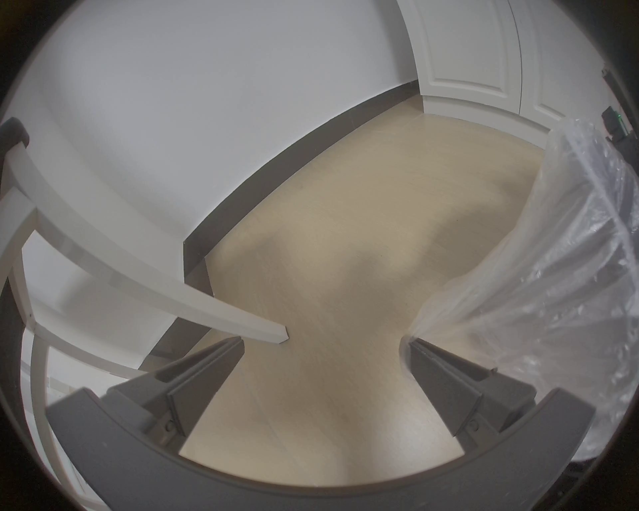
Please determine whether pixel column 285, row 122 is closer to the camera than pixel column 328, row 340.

no

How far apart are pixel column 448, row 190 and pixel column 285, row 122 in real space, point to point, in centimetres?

roughly 52.4 cm

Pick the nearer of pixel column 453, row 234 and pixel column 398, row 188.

pixel column 453, row 234

